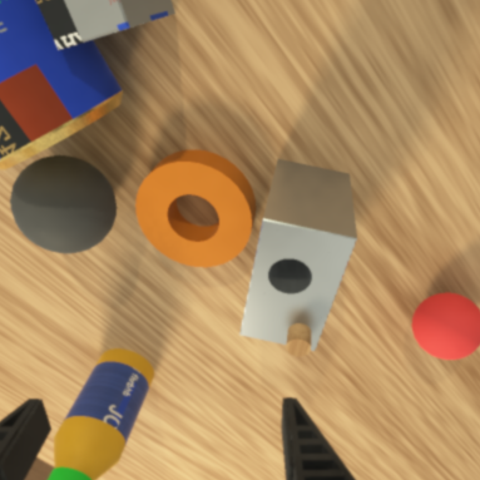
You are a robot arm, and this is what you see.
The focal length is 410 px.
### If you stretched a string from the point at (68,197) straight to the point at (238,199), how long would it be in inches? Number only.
4

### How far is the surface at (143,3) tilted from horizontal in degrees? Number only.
90

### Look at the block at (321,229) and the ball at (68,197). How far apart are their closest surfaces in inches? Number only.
3

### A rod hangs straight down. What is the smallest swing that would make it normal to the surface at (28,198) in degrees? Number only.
35

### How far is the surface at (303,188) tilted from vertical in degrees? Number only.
0

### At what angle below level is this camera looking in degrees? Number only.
57

